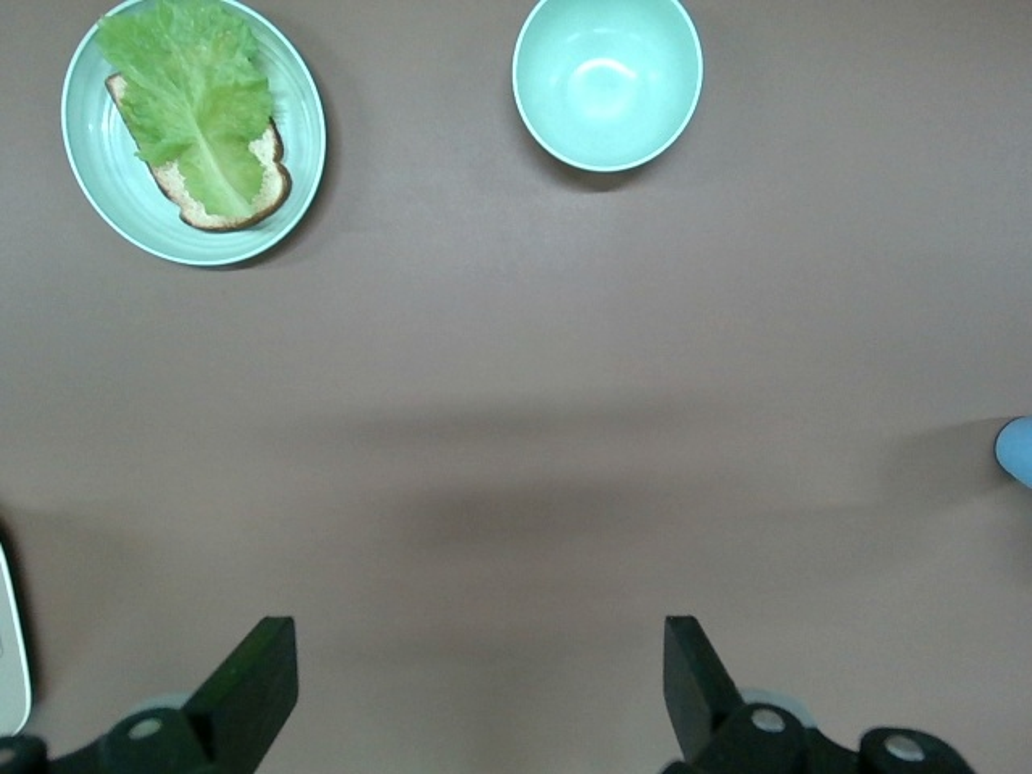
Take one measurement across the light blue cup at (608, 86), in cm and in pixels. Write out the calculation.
True size ≈ 13.5 cm
Edges: (513, 86), (700, 86)
Apparent size = 700 − 513 = 187 px
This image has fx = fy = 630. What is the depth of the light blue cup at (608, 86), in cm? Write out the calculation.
Depth = focal length × true size / apparent size = 630 × 13.5 / 187 = 45.5 cm
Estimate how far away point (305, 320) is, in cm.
52.4
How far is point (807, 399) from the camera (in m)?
0.537
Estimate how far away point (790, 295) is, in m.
0.521
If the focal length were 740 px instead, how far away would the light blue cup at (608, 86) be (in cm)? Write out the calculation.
Depth = focal length × true size / apparent size = 740 × 13.5 / 187 = 53.4 cm
